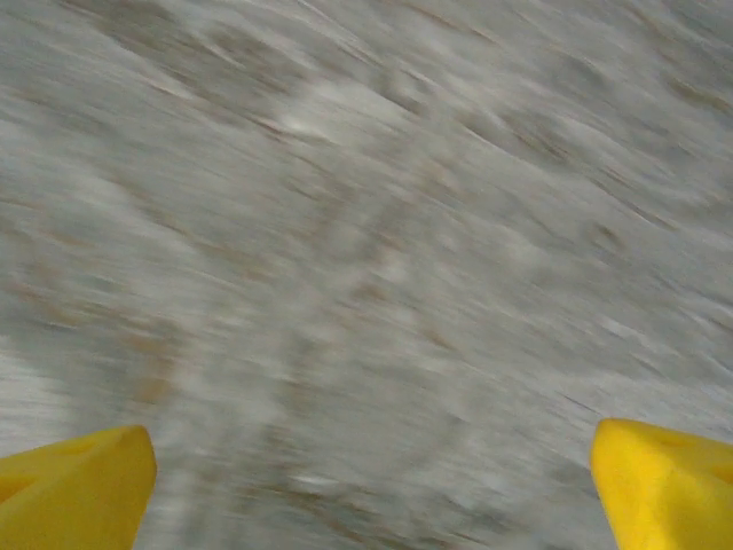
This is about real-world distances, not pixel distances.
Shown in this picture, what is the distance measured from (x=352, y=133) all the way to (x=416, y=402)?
0.11m

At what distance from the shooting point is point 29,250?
163mm

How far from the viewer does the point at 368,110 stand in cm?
19.0

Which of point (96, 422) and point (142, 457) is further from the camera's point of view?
point (96, 422)

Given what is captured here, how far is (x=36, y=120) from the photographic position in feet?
0.58

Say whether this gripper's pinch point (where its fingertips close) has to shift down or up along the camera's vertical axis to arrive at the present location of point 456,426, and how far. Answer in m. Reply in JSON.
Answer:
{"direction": "down", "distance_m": 0.018}

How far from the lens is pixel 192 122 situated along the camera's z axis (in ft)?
0.60

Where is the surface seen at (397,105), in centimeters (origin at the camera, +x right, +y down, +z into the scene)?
(1.3, -7.3, 19.1)

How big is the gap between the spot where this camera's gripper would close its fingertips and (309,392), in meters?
0.07

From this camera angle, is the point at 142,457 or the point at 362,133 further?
the point at 362,133

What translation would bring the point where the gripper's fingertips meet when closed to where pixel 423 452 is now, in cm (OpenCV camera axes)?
(1.8, 2.6, 6.2)

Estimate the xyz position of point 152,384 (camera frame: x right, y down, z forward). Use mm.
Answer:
(-75, 38, 154)

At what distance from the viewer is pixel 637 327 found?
0.569ft

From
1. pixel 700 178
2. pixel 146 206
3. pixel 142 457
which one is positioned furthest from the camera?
pixel 700 178

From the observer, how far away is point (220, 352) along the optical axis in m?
0.16

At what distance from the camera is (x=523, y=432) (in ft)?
0.52

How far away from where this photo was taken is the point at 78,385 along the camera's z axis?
15.2 centimetres

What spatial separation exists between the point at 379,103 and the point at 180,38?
0.09 m

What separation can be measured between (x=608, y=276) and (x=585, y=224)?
23 mm

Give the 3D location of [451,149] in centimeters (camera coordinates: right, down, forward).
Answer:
(3.5, -5.3, 18.8)

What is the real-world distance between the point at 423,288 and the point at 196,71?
13.2cm

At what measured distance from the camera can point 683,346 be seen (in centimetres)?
17.3

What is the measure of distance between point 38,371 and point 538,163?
8.11 inches

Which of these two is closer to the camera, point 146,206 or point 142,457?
point 142,457

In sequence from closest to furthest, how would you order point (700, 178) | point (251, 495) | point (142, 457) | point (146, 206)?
point (142, 457), point (251, 495), point (146, 206), point (700, 178)

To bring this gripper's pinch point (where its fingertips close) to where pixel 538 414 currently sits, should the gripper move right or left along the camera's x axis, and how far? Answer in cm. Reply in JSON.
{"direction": "right", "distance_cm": 6.1}

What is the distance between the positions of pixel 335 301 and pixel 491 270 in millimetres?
62
